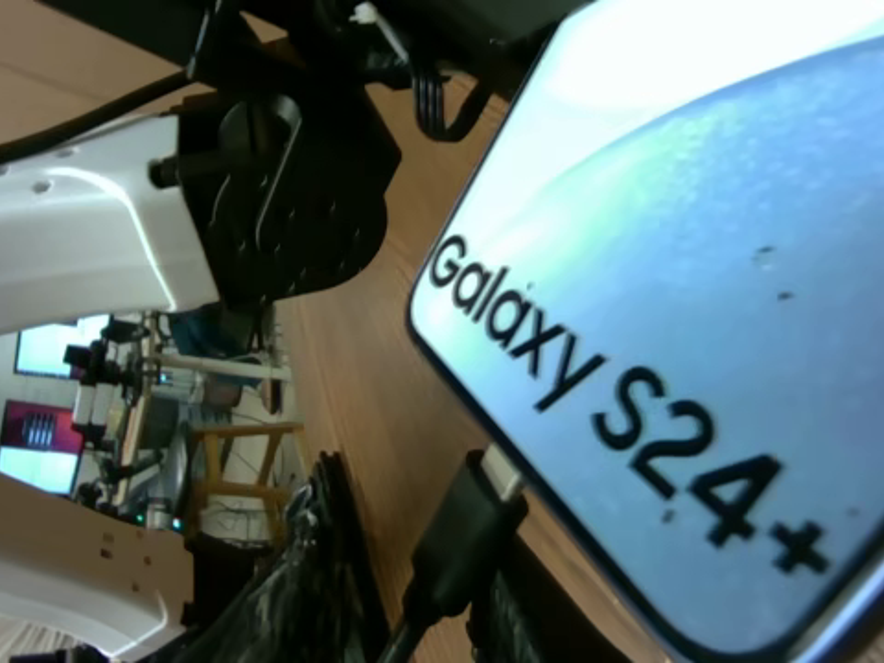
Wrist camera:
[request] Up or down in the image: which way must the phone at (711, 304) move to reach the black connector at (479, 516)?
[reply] down
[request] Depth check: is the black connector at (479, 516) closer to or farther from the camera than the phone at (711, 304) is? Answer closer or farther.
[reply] farther
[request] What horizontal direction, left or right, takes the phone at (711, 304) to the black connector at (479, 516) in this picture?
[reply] left
